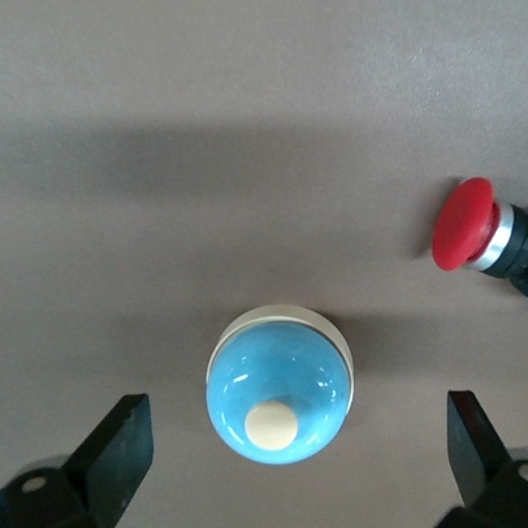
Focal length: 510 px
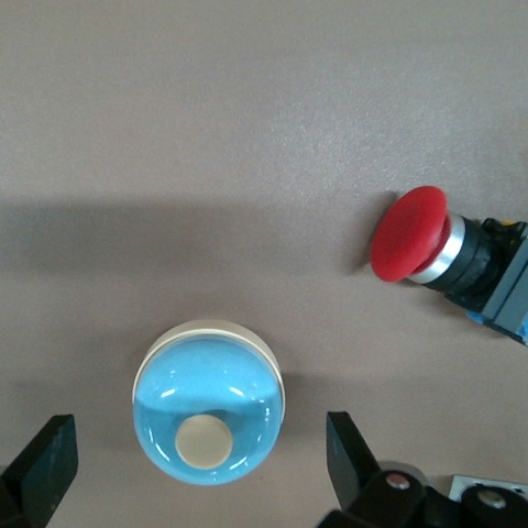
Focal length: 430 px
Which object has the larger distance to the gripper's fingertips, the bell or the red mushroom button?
the red mushroom button

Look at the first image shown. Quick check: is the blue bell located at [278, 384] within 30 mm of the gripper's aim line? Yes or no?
yes

